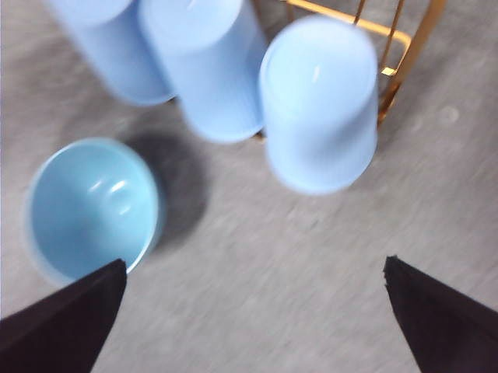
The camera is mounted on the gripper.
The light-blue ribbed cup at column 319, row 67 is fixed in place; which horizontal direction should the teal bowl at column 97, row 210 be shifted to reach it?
right

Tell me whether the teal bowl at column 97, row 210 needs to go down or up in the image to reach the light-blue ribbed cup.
up

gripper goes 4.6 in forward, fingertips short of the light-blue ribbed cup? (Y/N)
N

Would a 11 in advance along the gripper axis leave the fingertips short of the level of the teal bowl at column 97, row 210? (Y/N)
N

